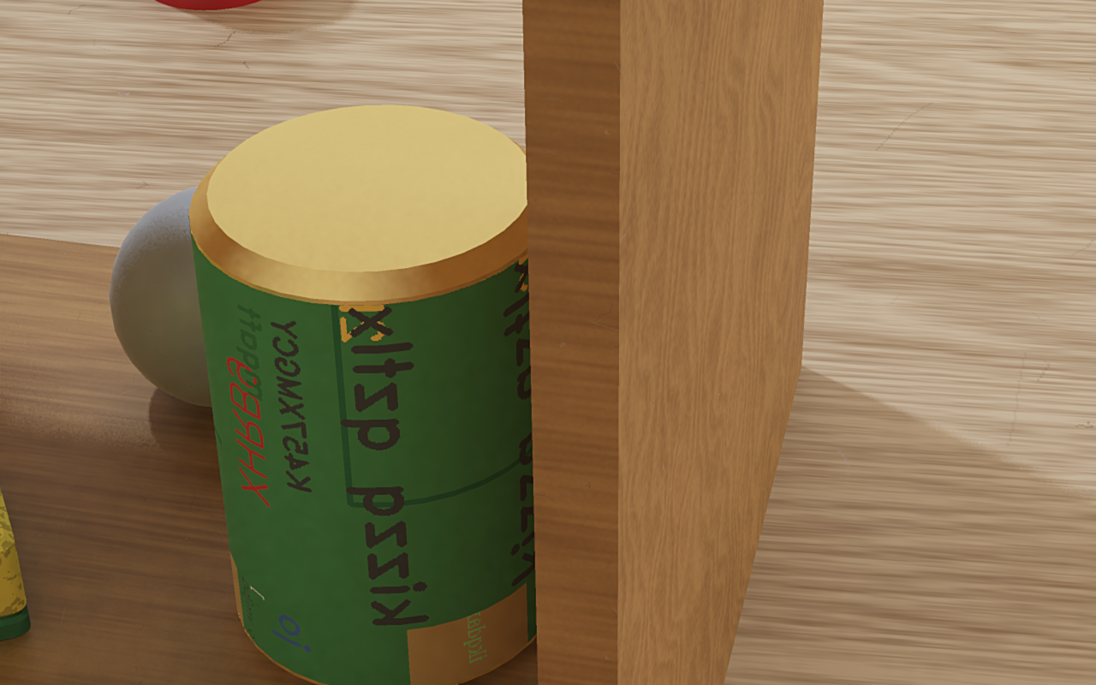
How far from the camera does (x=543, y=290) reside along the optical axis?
0.314 m

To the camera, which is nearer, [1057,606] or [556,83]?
[556,83]

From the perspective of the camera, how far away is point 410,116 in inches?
18.84

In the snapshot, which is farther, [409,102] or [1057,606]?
[409,102]

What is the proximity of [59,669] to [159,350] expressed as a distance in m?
0.087

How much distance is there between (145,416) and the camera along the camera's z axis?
0.577m

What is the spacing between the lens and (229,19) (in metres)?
0.791

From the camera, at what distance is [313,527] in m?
0.462

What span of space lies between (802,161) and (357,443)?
6.11 inches

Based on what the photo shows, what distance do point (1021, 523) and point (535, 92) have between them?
0.297 m

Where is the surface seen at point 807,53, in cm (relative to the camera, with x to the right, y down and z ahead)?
(6.1, -6.8, 52.8)

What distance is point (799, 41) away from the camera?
50.6cm

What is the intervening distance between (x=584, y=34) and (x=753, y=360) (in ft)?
0.694

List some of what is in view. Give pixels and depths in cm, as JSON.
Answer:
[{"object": "can", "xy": [373, 392], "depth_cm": 44.0}]

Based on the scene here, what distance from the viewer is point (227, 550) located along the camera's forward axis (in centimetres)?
53.3

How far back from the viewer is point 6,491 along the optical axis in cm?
55.3

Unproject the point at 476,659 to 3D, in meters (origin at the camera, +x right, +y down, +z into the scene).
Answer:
(-0.015, 0.069, 0.487)
